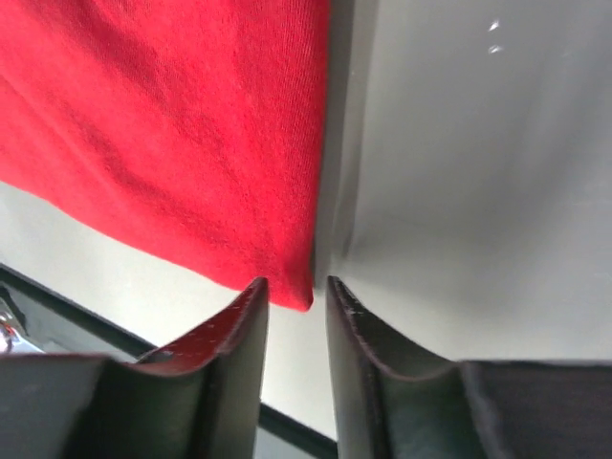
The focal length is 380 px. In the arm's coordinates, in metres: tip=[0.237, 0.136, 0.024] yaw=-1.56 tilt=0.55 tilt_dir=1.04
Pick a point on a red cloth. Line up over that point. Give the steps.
Red cloth: pixel (163, 120)
Going straight down, the gripper lands at: (299, 279)
Gap right in the image ≈ -0.060 m
Gap up in the image ≈ 0.055 m
Image right, in the arm's axes = (cos(yaw), sin(yaw)) = (cos(-1.56), sin(-1.56)) = (0.011, -1.000)
Image up, in the arm's axes = (-sin(yaw), cos(yaw)) = (1.000, 0.011)
Move = gap right × image right + gap up × image up = -0.060 × (0.011, -1.000) + 0.055 × (1.000, 0.011) = (0.054, 0.061) m
New position = tip + move = (0.237, 0.136) + (0.054, 0.061) = (0.291, 0.197) m
Distance to move = √(0.054² + 0.061²) = 0.081 m
Lined up before moving (within 0.02 m)? 0.081 ≥ 0.02, so no
